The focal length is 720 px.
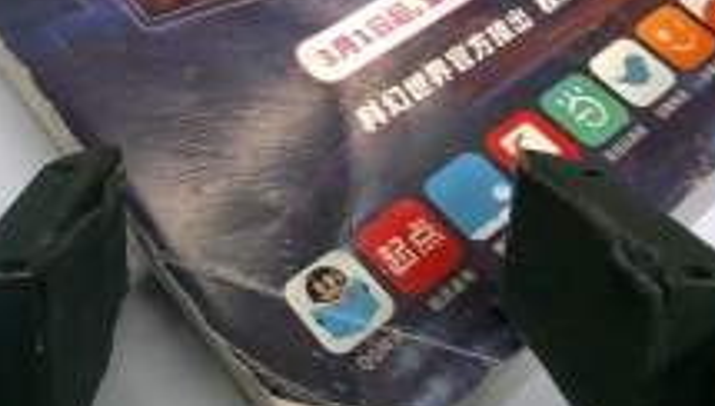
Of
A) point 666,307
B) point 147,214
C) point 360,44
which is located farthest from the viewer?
point 360,44

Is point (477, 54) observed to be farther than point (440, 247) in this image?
Yes

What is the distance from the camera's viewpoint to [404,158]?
4.98 inches

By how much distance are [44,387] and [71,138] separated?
0.05 m

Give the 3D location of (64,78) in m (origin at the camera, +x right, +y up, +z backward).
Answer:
(-0.046, 0.020, -0.108)

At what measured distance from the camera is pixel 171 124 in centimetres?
10.6

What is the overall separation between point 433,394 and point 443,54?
6.3 cm

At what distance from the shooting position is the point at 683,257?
74 mm

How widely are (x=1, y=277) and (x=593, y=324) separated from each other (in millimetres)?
60

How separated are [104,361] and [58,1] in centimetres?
6.8

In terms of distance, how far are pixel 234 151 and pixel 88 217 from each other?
0.03 metres

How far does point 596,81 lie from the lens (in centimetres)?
14.4

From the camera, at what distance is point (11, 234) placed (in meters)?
0.07

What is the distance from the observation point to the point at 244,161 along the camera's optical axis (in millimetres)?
105

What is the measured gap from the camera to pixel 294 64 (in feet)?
0.42

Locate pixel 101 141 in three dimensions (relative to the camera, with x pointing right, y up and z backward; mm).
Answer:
(-37, 9, -101)

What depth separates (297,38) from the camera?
134mm

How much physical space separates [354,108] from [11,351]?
79mm

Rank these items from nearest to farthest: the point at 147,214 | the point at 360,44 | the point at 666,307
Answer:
the point at 666,307, the point at 147,214, the point at 360,44

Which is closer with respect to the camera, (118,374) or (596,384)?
(596,384)

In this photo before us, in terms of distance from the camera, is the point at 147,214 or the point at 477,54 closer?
the point at 147,214

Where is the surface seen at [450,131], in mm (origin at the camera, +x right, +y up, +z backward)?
(16, 13, -131)

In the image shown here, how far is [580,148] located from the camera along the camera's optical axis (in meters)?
0.12
